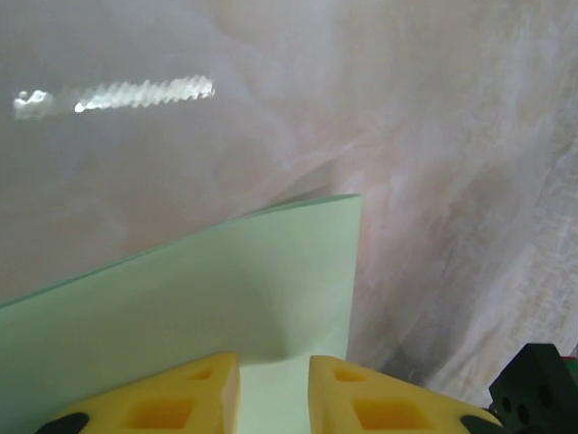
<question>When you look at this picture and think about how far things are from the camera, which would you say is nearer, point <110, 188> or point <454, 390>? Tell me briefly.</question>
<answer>Point <110, 188> is nearer.</answer>
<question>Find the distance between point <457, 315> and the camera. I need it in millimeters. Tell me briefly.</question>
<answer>It's about 184 mm away.</answer>
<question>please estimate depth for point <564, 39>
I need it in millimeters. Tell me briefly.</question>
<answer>Roughly 180 mm from the viewpoint.</answer>
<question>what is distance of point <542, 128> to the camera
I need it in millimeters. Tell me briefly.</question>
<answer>Maybe 194 mm.</answer>
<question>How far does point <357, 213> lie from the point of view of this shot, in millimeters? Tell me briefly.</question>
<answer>Point <357, 213> sits about 106 mm away.</answer>
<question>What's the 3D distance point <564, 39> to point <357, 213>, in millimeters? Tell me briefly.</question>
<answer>Looks like 147 mm.</answer>
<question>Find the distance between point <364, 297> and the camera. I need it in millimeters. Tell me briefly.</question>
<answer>The camera is 123 mm from point <364, 297>.</answer>
